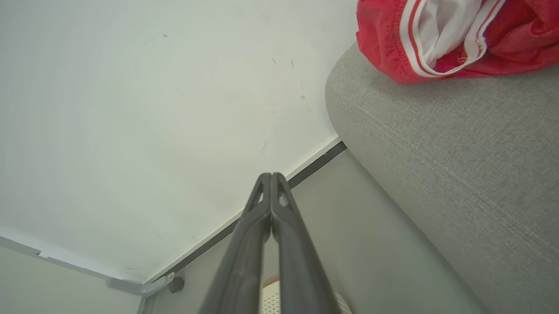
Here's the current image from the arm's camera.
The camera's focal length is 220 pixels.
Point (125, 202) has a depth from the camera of 697 mm.
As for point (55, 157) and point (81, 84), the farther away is point (55, 157).
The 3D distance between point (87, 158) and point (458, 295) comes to 922 mm.
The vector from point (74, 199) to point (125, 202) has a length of 156 mm.
